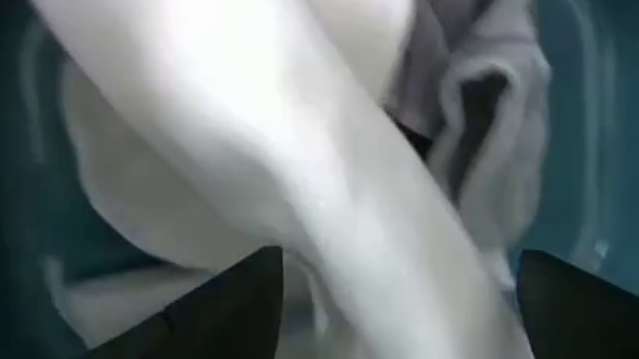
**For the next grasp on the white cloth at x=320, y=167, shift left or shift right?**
Looks like left.

